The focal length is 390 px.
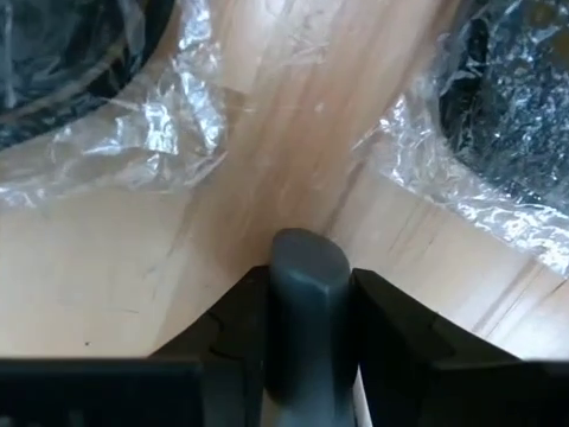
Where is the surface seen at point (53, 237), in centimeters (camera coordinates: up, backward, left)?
(-0.6, -8.8, 5.4)

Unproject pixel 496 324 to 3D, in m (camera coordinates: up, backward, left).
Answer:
(-0.041, -0.145, -0.079)

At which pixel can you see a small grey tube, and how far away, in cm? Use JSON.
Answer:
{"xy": [307, 311], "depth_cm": 8.2}

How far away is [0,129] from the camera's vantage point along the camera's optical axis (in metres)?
0.068

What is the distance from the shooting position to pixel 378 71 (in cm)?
8.7

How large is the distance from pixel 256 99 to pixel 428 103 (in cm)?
4.2

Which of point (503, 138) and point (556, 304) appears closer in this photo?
point (503, 138)

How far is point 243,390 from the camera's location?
6.0 centimetres

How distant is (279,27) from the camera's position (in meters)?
0.078

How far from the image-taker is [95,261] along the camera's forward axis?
93 mm

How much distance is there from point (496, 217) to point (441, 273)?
0.024 meters

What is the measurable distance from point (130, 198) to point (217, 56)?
0.037 metres

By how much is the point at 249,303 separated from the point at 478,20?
79 millimetres

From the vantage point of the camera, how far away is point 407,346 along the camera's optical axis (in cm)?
6.6

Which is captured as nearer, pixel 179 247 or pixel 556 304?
pixel 179 247

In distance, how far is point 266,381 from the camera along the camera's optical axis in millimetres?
89

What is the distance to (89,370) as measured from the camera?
0.113 feet

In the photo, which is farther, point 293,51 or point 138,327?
point 138,327
